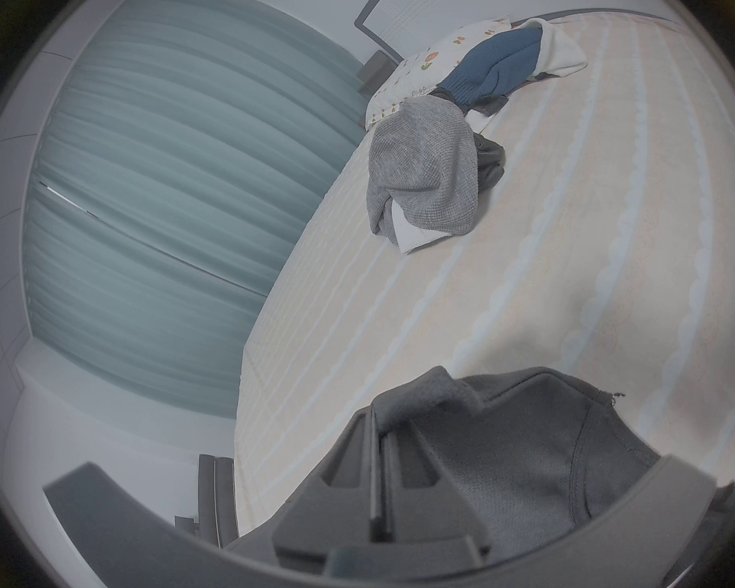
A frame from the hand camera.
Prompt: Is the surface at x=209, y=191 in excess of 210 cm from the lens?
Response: Nope.

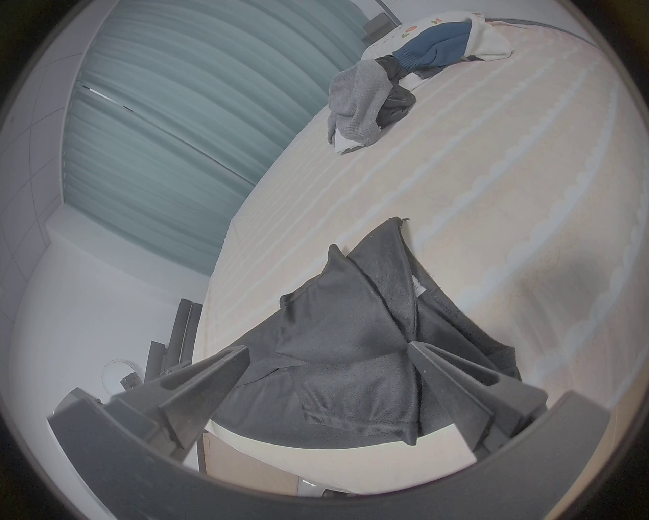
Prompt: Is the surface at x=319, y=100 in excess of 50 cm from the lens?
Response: Yep.

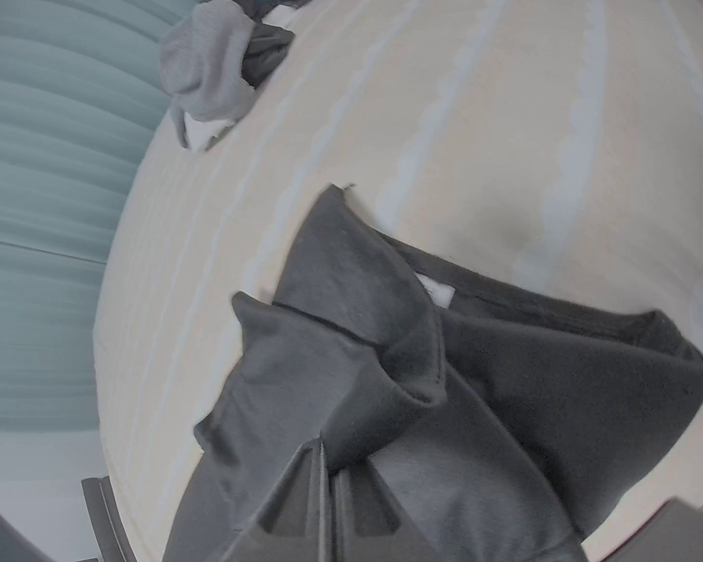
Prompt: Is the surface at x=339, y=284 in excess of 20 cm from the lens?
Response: Nope.

